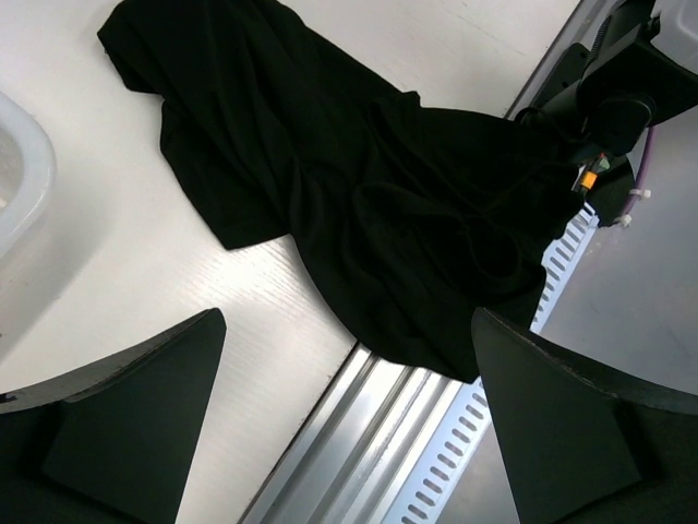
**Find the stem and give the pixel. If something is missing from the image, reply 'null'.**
null

